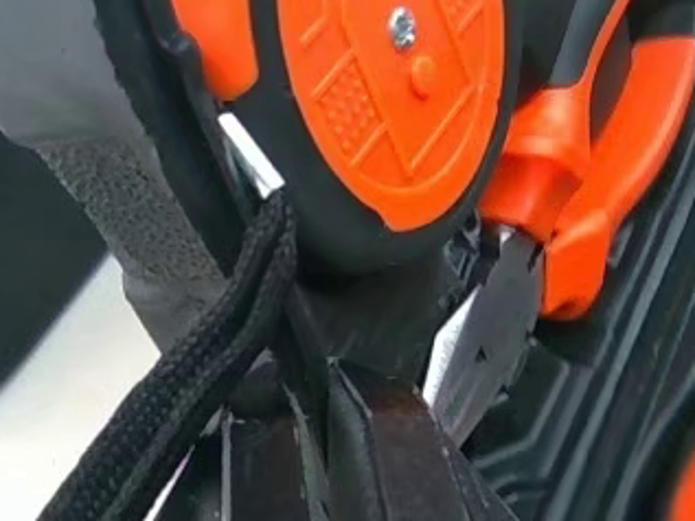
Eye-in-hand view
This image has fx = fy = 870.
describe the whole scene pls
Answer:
An orange and black tape measure with a black wrist cord fills the top middle, and pliers with orange and black handles sit to its right on a ridged black surface. Dark gripper fingers come in from the bottom, and there's a grey textured object on the left beside a bright white area. Part of another orange thing shows blurred in the bottom right corner.
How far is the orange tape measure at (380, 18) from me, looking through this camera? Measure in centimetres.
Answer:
9.6 cm
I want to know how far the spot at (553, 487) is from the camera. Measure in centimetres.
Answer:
15.3 cm
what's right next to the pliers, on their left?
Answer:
A rounded orange and black tape measure is just to the left of the pliers.
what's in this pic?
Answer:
A close-up of an orange and black tape measure and orange-handled pliers, with a black braided cord and dark gripper parts in front.
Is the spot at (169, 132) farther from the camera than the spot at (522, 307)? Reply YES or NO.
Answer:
NO
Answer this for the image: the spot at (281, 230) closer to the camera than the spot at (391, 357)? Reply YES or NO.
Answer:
YES
